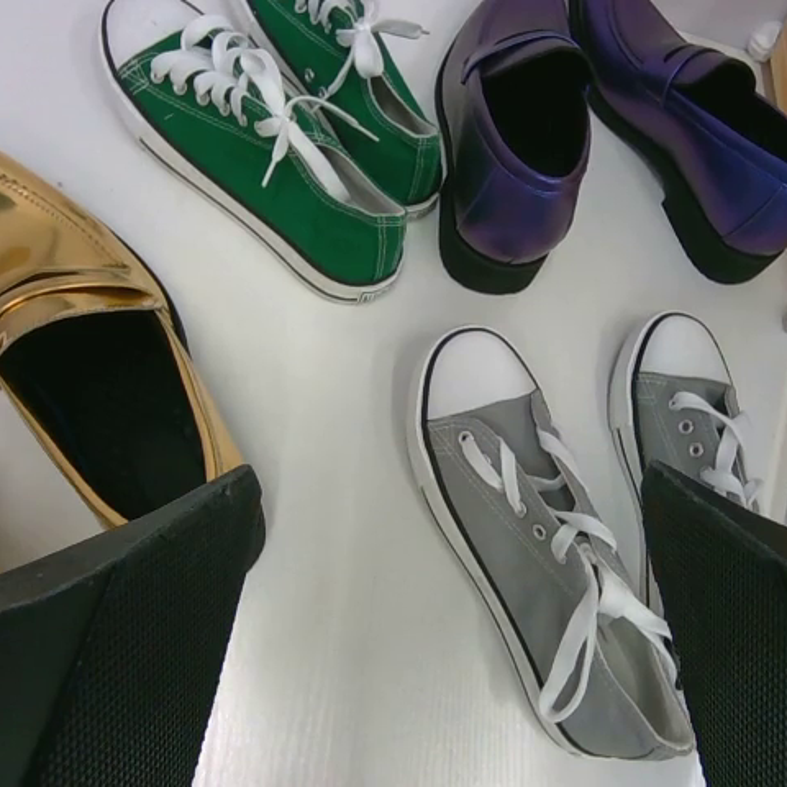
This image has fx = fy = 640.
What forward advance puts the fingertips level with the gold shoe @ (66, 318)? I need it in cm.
14.2cm
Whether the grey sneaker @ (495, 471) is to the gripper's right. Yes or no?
Yes
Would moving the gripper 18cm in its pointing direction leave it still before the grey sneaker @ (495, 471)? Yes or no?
No
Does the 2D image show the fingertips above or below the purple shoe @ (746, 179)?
Below
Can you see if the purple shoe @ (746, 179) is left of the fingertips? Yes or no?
No
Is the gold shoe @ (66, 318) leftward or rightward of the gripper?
Left
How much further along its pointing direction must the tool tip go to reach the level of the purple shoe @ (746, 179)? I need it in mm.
318mm
